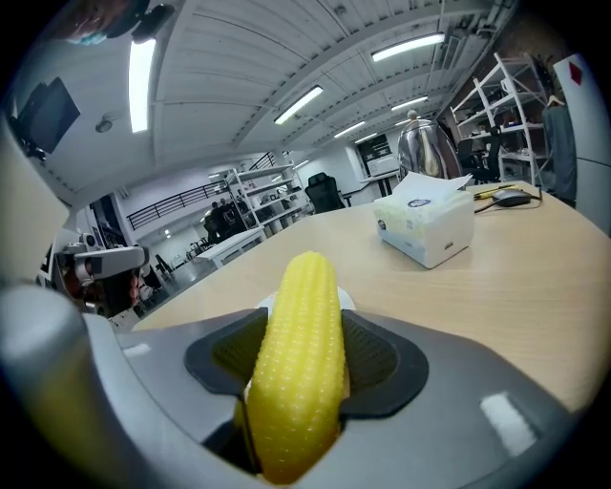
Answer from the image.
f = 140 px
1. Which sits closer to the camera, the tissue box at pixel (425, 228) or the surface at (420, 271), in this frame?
tissue box at pixel (425, 228)
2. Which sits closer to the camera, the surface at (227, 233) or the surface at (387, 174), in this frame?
surface at (387, 174)
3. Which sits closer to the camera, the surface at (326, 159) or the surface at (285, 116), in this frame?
surface at (285, 116)
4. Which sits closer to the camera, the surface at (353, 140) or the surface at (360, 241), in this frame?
surface at (360, 241)
